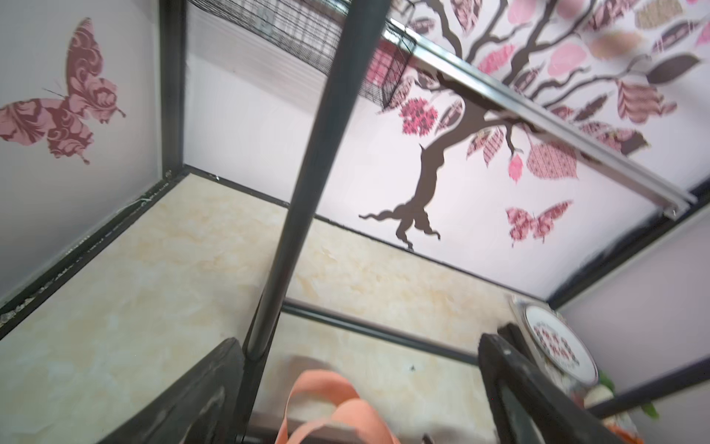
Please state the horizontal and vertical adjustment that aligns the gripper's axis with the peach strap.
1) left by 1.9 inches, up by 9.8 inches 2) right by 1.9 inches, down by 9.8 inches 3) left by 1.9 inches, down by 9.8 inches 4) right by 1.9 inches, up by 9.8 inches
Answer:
3
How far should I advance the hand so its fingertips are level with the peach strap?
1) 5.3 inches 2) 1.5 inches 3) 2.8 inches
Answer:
1
